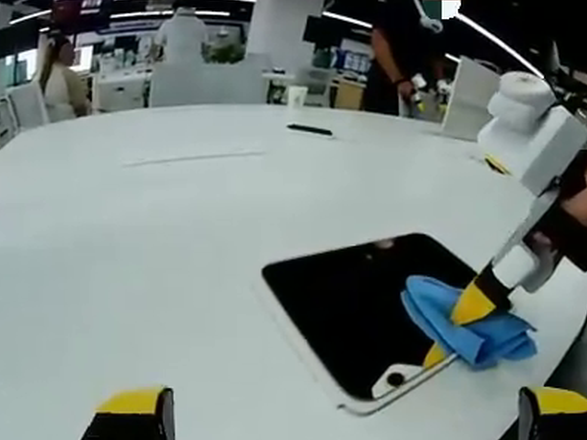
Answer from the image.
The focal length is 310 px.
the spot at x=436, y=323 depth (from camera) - 23 cm
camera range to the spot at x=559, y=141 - 14 cm
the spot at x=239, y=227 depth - 38 cm
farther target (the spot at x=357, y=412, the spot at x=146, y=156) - the spot at x=146, y=156
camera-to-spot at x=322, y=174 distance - 58 cm
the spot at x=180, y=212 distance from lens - 40 cm
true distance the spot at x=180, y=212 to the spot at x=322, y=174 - 28 cm
